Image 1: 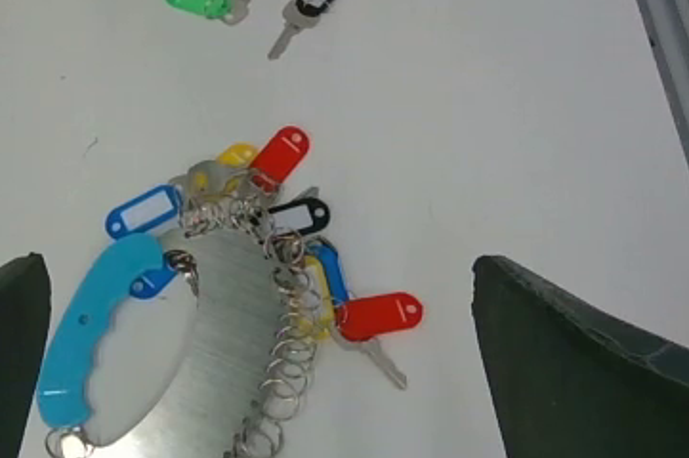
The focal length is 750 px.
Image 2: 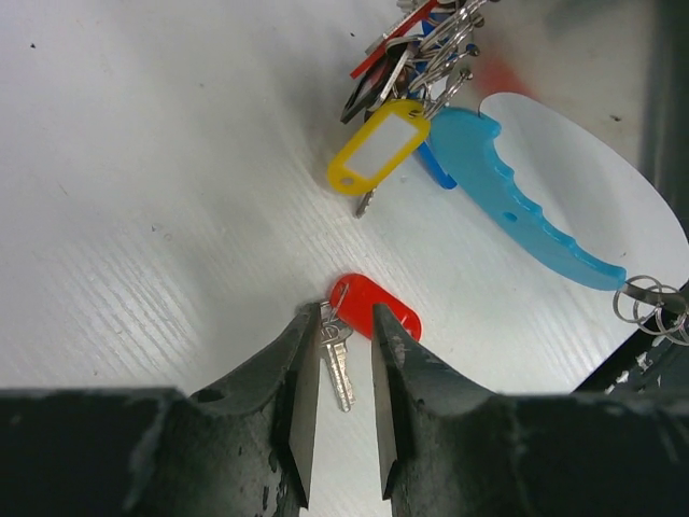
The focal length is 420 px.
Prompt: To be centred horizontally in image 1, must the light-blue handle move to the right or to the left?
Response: right

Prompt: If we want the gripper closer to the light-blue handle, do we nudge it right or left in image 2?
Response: right

